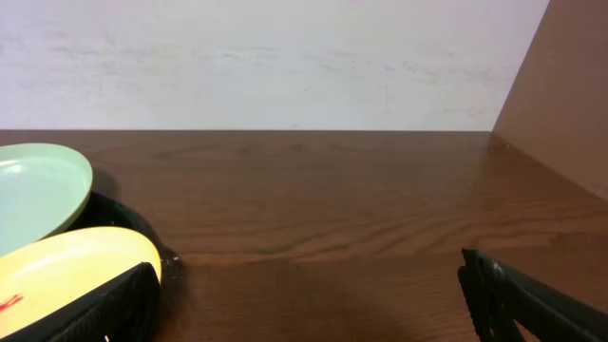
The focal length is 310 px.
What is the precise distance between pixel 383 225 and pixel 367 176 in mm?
122

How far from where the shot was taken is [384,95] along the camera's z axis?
2.055 ft

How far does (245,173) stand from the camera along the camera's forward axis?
1.566 ft

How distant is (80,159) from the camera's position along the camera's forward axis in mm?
370

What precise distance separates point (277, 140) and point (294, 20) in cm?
21.2

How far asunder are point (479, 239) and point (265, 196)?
0.28 metres

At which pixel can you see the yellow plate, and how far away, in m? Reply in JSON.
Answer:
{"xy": [72, 266], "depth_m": 0.277}

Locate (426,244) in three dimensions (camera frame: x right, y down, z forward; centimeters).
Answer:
(14.9, 8.9, 36.6)

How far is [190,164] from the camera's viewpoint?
48.8 cm

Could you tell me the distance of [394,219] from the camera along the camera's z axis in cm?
40.4

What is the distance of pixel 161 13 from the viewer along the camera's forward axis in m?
0.49

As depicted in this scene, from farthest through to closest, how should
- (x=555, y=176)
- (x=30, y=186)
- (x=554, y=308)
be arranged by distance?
1. (x=555, y=176)
2. (x=30, y=186)
3. (x=554, y=308)

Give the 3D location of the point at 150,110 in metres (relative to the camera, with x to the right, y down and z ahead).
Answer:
(-0.279, -0.109, 0.568)

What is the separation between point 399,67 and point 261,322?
0.52 metres

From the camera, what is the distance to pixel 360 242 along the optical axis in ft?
1.19

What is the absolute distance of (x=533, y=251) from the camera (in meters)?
0.37

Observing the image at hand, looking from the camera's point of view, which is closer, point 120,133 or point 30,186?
point 30,186
